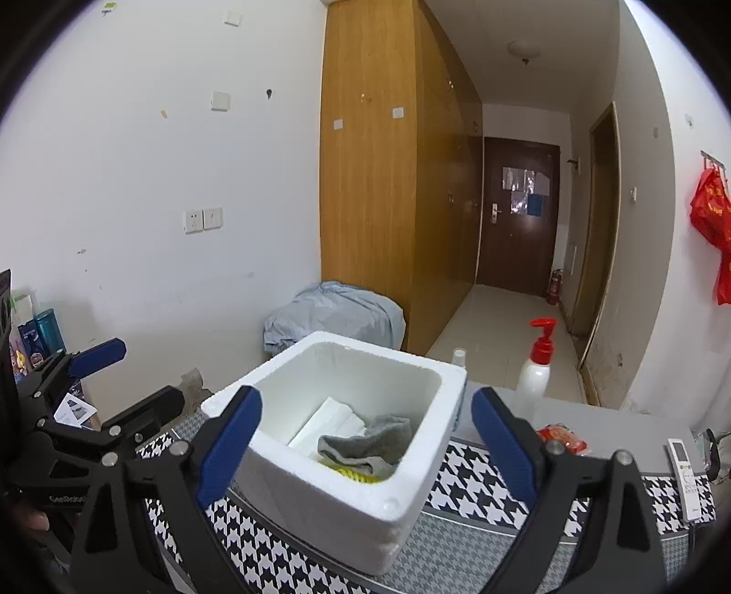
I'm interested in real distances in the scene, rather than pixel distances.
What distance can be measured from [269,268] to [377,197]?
66.0 centimetres

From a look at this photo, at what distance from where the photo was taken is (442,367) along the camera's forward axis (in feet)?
0.86

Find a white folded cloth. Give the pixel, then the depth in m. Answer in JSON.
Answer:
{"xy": [329, 418], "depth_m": 0.319}

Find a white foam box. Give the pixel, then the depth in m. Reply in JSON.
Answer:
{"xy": [401, 484], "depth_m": 0.143}

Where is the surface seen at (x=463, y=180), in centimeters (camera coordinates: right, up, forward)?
(86.6, 115.2, 218.1)

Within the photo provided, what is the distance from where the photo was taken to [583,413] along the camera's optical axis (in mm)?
368

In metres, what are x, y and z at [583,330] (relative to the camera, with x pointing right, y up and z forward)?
(2.116, -0.185, 2.117)

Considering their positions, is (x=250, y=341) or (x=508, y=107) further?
(x=508, y=107)

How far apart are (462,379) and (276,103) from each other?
4.837 feet

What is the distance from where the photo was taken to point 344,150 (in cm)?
135.7

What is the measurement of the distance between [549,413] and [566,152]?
3.73 m

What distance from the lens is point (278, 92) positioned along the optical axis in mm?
1043

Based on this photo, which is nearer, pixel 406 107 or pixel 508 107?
pixel 406 107

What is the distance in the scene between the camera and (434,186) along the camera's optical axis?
1477 millimetres

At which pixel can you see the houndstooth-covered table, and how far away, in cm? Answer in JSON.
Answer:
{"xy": [475, 484], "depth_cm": 28.7}

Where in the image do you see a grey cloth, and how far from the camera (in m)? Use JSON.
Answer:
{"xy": [370, 445], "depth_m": 0.243}

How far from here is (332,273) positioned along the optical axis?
167.9 cm

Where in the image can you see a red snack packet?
(559,437)

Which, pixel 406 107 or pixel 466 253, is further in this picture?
pixel 466 253

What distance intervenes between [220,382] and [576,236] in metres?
3.43

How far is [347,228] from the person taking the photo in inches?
59.99

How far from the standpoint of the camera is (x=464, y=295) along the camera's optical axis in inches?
121.59

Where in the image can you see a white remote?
[685,470]
